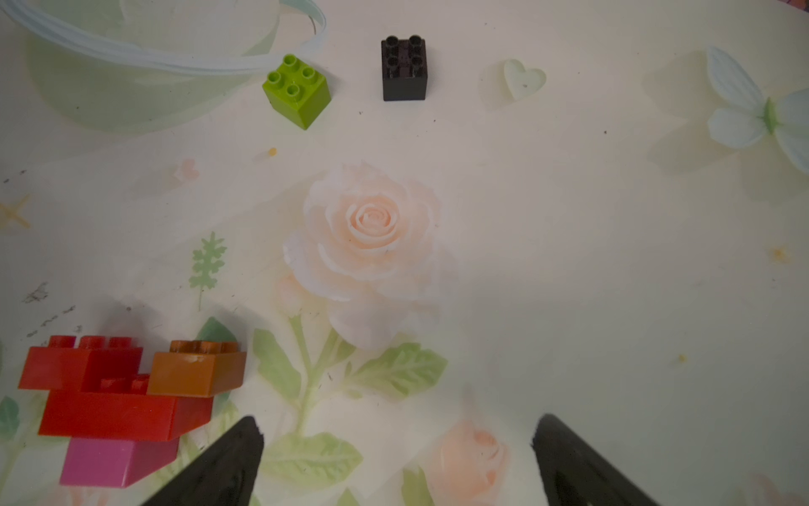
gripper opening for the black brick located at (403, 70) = 3.2 centimeters
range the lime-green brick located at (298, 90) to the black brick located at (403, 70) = 7.4 centimeters
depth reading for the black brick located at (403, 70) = 19.9 centimeters
